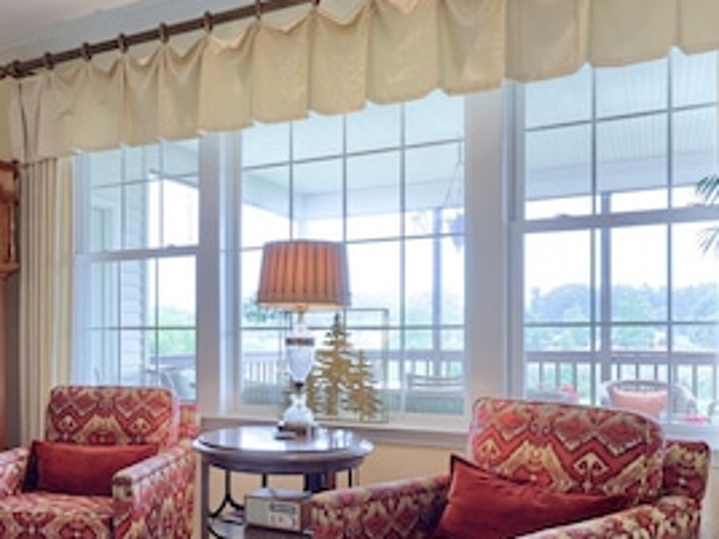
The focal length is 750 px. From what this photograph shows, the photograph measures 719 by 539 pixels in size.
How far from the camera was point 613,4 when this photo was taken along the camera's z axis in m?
3.12

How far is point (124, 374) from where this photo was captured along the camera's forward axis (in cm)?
408

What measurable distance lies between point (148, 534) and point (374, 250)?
1.66 metres

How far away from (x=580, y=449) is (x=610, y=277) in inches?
37.9

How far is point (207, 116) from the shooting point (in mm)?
3677

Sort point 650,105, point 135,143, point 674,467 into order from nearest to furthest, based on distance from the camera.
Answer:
point 674,467
point 650,105
point 135,143

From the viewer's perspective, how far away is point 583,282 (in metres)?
3.26

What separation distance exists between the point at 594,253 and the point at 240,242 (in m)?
1.66

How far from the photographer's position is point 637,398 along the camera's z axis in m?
3.12

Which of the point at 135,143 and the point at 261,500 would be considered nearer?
the point at 261,500

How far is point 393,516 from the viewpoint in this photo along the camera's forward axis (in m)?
2.44

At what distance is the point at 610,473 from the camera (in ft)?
7.92

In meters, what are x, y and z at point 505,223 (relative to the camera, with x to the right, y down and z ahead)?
(0.58, -0.17, 3.34)

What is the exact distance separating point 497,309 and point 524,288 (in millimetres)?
149

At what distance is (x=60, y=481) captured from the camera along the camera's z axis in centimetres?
294

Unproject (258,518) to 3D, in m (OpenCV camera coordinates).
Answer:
(-0.37, 0.91, 2.60)

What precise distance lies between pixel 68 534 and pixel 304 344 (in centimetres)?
119

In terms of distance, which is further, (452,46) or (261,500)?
(452,46)

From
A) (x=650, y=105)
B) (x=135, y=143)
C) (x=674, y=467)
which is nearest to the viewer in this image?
(x=674, y=467)

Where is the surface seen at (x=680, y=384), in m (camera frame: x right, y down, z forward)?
(1.19, 0.46, 3.11)

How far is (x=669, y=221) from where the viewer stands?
315 cm

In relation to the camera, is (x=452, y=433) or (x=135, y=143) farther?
(x=135, y=143)

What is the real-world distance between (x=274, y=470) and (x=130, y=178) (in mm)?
2278
